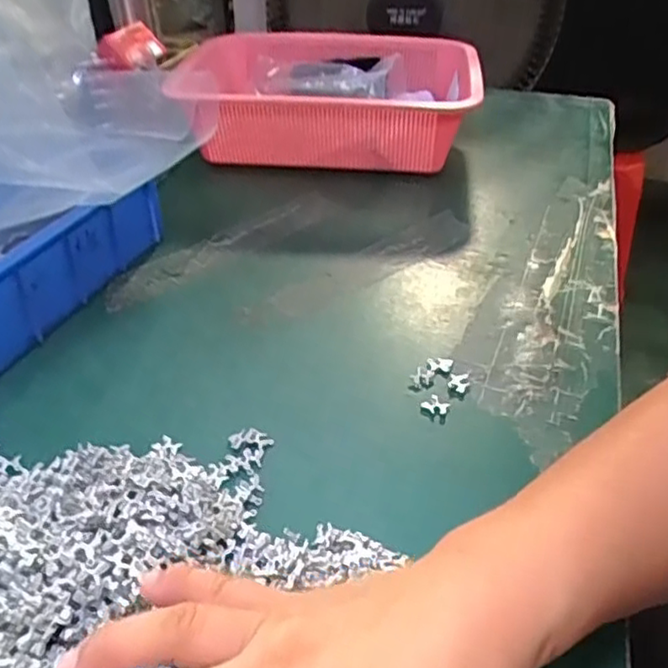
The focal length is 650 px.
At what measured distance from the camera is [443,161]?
614 mm

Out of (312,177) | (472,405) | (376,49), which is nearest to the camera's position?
(472,405)

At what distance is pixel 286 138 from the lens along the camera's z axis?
612 mm

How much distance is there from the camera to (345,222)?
58.0 cm

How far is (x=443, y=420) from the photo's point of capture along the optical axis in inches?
15.22

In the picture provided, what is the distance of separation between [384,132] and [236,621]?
1.533ft

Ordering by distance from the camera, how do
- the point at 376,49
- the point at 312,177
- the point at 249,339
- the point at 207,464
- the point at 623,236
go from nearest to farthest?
the point at 207,464 < the point at 249,339 < the point at 312,177 < the point at 376,49 < the point at 623,236

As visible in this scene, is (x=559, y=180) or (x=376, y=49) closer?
(x=559, y=180)

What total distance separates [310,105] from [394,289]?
0.20m

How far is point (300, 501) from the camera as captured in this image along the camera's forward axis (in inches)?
13.54

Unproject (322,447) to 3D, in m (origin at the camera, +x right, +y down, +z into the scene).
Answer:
(-0.006, 0.065, 0.373)

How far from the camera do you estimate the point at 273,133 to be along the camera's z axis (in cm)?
61.0

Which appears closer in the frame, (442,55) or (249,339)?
(249,339)

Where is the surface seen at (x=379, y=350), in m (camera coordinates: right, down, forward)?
(0.030, 0.011, 0.431)

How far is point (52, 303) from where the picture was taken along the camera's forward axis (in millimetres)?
443

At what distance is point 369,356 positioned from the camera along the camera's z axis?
0.43 meters

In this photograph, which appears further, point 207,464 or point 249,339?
point 249,339

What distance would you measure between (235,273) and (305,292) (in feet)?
0.20

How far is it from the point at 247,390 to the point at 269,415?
0.03m

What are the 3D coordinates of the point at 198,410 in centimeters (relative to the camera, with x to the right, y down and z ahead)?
(-8.1, 4.6, 39.1)

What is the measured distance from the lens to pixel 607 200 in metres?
0.61

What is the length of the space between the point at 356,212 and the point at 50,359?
11.32 inches

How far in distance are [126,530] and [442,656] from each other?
0.490 ft
